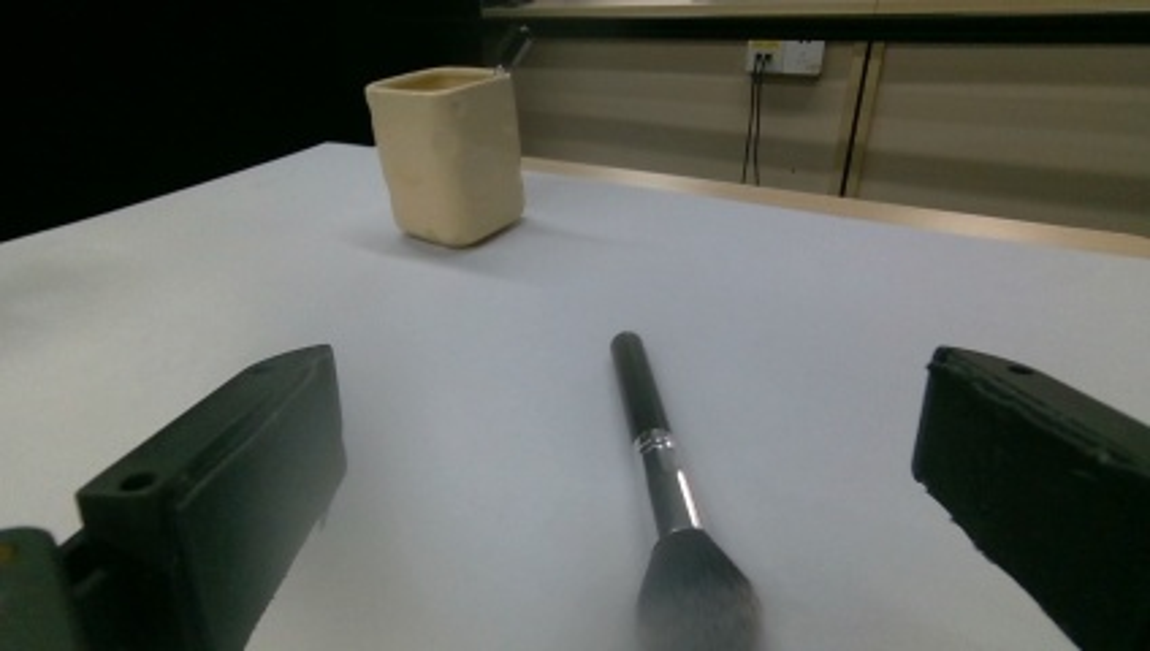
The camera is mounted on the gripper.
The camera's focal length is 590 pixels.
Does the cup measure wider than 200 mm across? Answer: no
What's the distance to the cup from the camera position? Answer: 371 mm
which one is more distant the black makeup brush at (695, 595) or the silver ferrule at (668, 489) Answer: the silver ferrule
